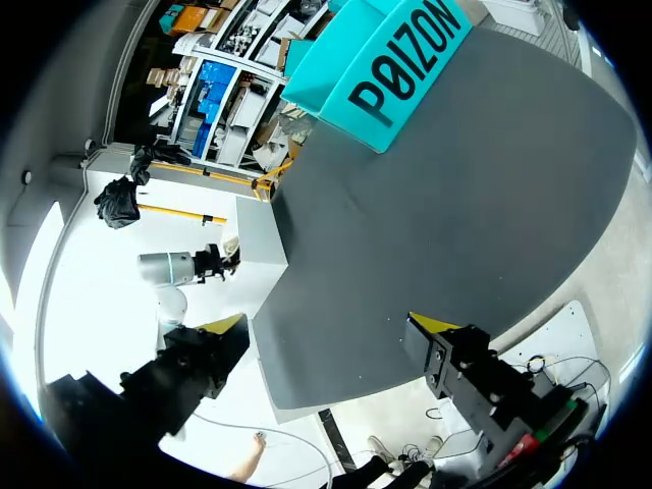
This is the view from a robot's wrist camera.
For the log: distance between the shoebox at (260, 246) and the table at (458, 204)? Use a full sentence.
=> The shoebox at (260, 246) and the table at (458, 204) sit about 50.3 cm from each other.
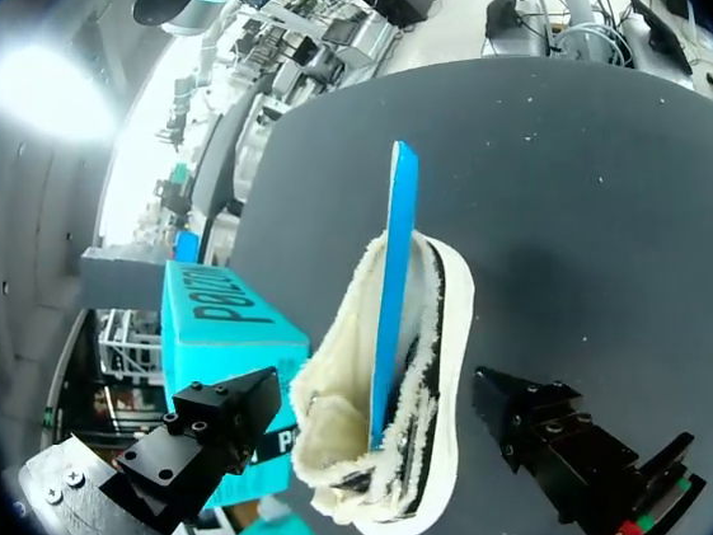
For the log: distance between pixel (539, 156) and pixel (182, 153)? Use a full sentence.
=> Pixel (539, 156) and pixel (182, 153) sit about 532.5 cm from each other.
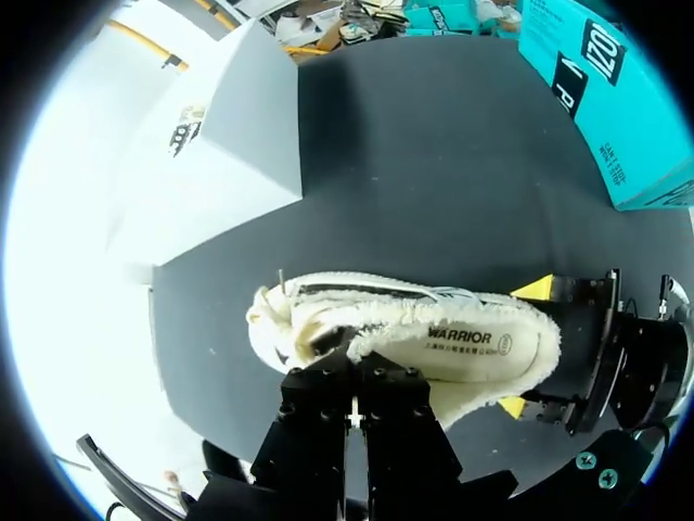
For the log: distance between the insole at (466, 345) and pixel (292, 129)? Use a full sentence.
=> The insole at (466, 345) and pixel (292, 129) sit about 28.8 cm from each other.
